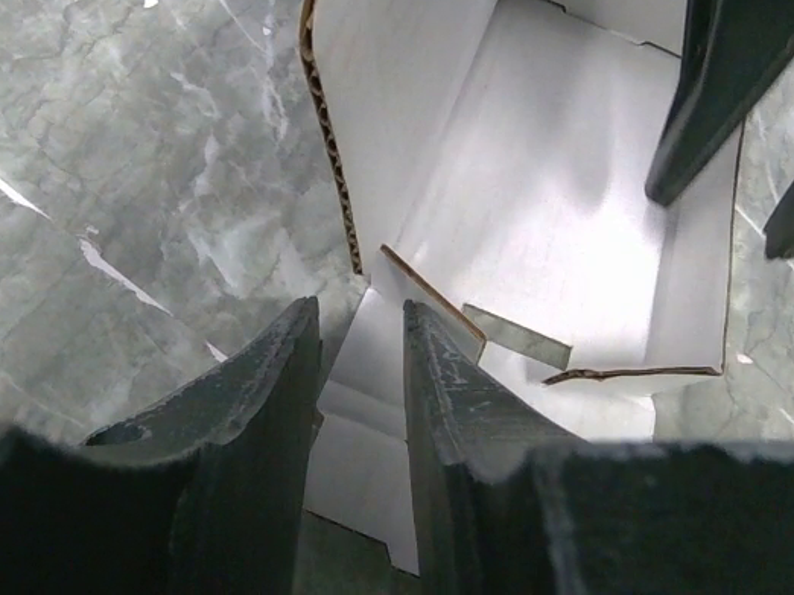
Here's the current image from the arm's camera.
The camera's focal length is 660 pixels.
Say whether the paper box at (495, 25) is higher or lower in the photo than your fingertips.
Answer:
The paper box at (495, 25) is higher in the photo.
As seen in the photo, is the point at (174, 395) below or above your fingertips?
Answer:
In the photo, the point at (174, 395) is below the fingertips.
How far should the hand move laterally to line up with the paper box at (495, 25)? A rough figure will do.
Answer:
Maybe 4 cm right.
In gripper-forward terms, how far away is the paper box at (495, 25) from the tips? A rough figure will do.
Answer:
11 cm or so.
